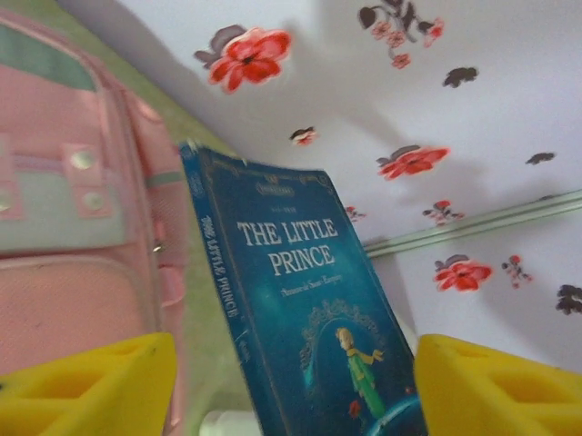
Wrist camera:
How far ahead of the fingertips, in the direction they point, is the cover near (326,356) (inches)? Answer in JSON. -> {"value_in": 2.5}
What horizontal-and-vertical displacement aligns the gripper with the cover near (326,356) (inches)? Answer in JSON. Use signs: + is right and down. -> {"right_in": 0.7, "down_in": 3.5}
Side offset from my fingertips to the bag near (94,213) (inches)? Answer in JSON. Positive means right. -> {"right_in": -5.8}
What's the along-axis gap between the gripper tips and the bag near (94,213) (inches)? Answer in JSON. -> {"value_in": 6.2}
